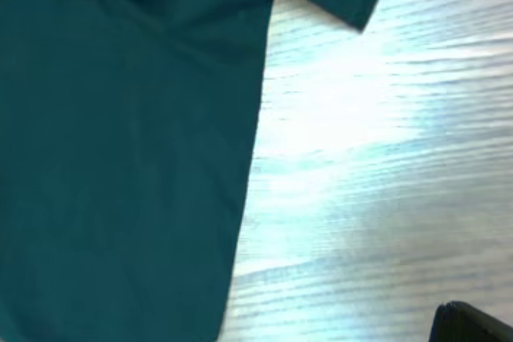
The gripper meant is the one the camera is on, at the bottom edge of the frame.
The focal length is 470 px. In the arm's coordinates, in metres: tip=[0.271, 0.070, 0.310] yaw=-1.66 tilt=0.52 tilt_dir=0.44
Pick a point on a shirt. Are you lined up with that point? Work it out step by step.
Shirt: pixel (71, 142)
Where the gripper would land: (315, 202)
Offset right in the image ≈ -0.235 m
Offset up in the image ≈ 0.051 m
Image right, in the arm's axes = (cos(yaw), sin(yaw)) = (cos(-1.66), sin(-1.66)) = (-0.089, -0.996)
Image up, in the arm's axes = (-sin(yaw), cos(yaw)) = (0.996, -0.089)
Move = offset right × image right + offset up × image up = -0.235 × (-0.089, -0.996) + 0.051 × (0.996, -0.089) = (0.072, 0.230) m
New position = tip + move = (0.271, 0.070) + (0.072, 0.230) = (0.343, 0.300) m
Distance to move = √(0.072² + 0.230²) = 0.241 m
Lined up (within 0.02 m)? 0.241 ≥ 0.02, so no
